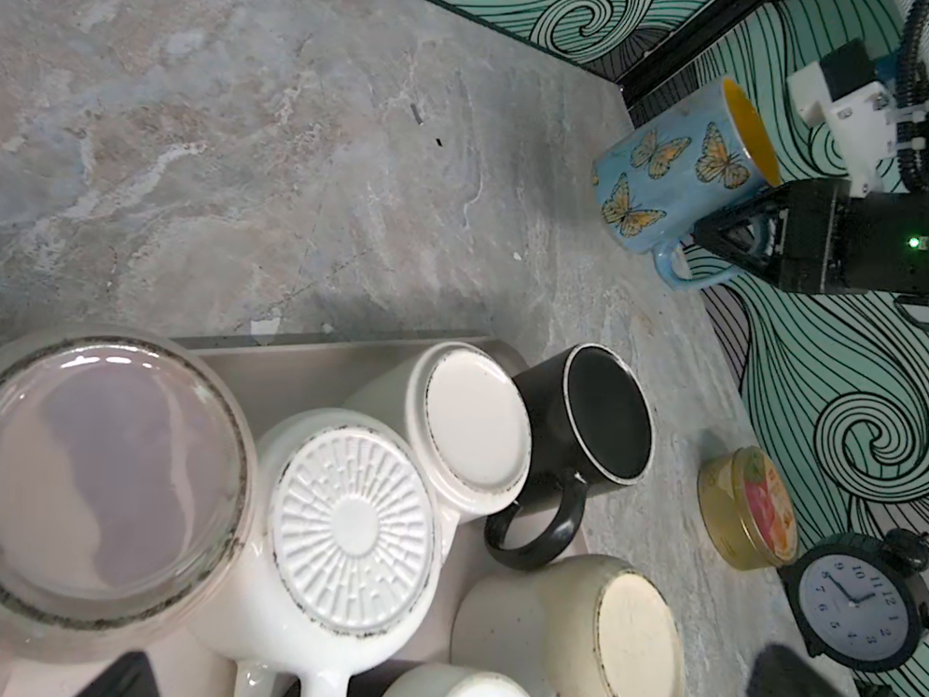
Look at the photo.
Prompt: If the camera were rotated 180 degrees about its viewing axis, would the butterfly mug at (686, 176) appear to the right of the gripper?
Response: no

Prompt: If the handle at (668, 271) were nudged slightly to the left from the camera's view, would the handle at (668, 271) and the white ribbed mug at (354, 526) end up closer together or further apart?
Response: closer together

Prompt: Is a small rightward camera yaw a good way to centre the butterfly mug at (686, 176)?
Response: yes

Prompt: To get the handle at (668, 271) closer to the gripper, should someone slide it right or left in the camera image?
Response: left

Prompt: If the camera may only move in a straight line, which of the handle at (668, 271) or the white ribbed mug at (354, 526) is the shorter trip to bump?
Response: the white ribbed mug

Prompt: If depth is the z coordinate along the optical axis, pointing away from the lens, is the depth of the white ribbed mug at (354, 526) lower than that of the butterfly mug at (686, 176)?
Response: yes

